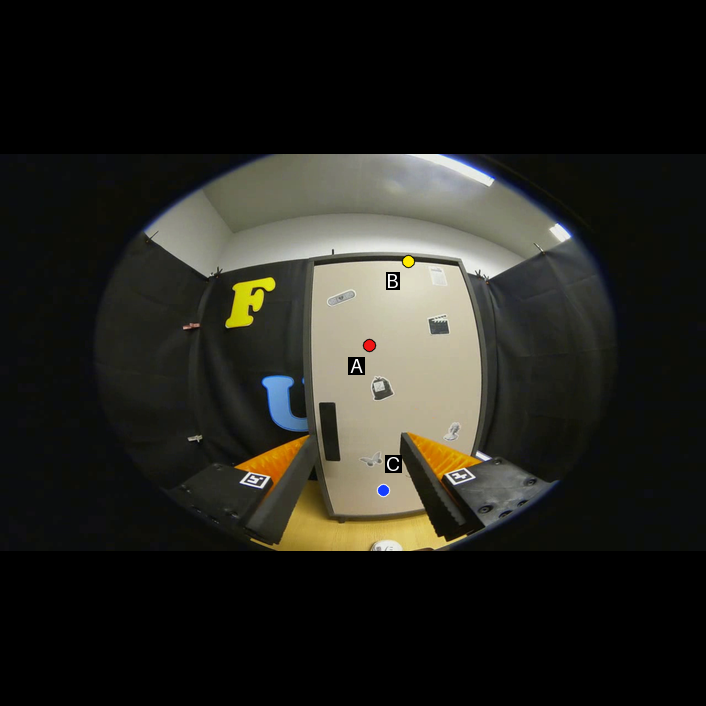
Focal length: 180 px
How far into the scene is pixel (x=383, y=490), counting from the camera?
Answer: Roughly 28.8 cm.
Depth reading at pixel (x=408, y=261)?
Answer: Roughly 32.2 cm.
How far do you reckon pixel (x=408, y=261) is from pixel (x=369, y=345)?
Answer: Roughly 22.8 cm.
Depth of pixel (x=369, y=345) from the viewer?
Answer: Roughly 31.6 cm.
